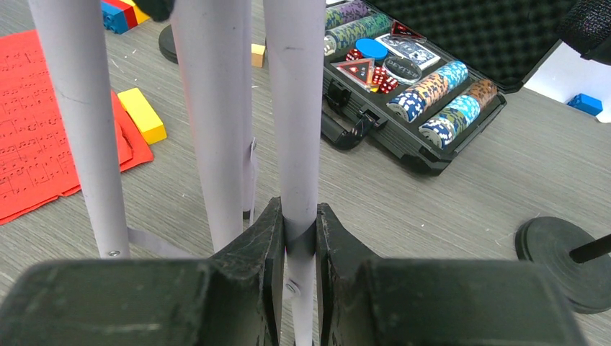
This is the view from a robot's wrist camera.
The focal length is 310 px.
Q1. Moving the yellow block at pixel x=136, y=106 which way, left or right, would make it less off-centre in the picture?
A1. right

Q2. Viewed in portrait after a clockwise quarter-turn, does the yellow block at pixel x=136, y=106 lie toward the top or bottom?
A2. top

